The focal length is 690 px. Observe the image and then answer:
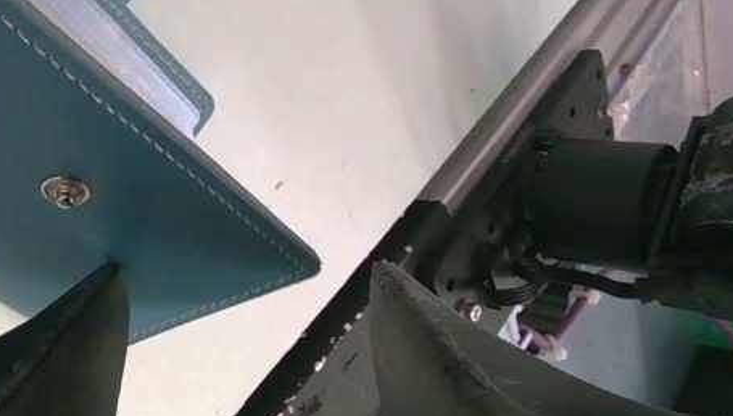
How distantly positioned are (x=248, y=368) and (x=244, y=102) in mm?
92

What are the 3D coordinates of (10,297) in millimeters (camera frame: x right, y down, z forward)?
(-85, 22, 154)

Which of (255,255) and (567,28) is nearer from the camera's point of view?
(255,255)

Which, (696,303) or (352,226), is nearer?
(352,226)

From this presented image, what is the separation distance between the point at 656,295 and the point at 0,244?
27.7cm

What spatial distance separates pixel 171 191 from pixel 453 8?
224 millimetres

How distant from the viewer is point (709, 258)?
29.6 centimetres

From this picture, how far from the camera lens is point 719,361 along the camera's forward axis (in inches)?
26.89

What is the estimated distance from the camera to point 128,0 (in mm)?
173

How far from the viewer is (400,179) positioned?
11.68 inches

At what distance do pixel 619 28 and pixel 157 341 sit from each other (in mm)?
369

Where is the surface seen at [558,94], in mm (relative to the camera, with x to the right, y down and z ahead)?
(100, -61, 387)

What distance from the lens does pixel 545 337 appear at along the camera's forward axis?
0.43 meters

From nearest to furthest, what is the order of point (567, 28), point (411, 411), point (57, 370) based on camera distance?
point (57, 370) → point (411, 411) → point (567, 28)

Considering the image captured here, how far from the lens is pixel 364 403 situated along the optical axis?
29.1cm

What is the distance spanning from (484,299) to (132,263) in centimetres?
23.4

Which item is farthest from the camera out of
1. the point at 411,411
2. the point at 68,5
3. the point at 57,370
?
the point at 68,5

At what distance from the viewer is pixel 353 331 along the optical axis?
280mm

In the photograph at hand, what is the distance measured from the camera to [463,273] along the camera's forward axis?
32.8 cm

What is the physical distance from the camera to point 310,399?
0.26 m

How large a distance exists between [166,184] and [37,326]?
0.03m

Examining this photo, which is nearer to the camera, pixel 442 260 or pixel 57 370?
pixel 57 370

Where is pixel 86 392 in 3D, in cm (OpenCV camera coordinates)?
(-4.4, 2.9, 10.4)
